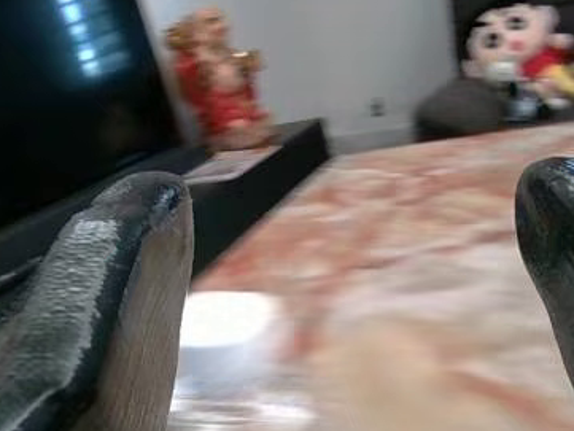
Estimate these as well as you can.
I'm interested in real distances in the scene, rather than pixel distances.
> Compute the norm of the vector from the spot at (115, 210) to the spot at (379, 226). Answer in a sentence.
It comes to 21.4 in.
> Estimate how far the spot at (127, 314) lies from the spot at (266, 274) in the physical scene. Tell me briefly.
Somewhere around 20.0 in.
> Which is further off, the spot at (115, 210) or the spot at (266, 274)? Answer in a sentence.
That would be the spot at (266, 274).
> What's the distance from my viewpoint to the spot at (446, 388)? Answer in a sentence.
It's 13.8 in away.
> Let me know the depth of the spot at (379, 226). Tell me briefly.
Looks like 24.0 in.
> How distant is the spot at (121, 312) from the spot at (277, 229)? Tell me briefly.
Best guess: 24.3 in.
